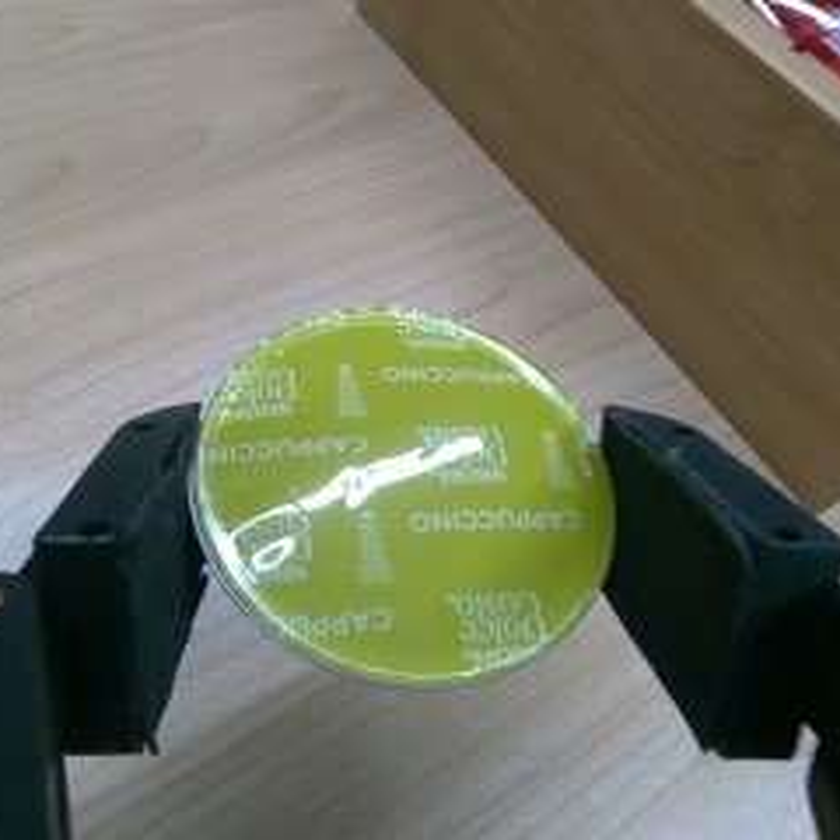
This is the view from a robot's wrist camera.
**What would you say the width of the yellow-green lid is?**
around 4.6 cm

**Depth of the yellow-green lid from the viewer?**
around 8.0 cm

